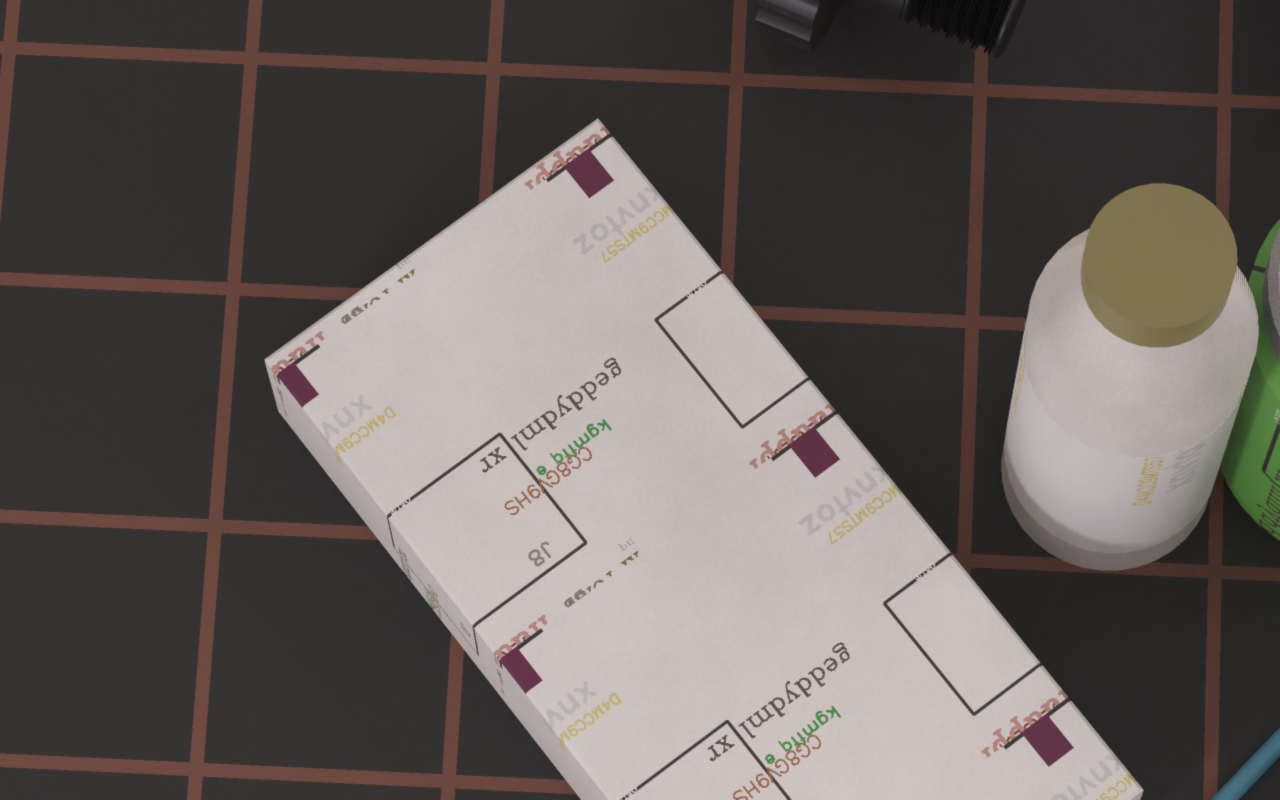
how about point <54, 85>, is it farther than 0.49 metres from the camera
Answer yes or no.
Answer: yes
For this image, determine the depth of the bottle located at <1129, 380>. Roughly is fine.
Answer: 1.07 metres
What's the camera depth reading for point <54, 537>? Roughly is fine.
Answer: 1.19 metres
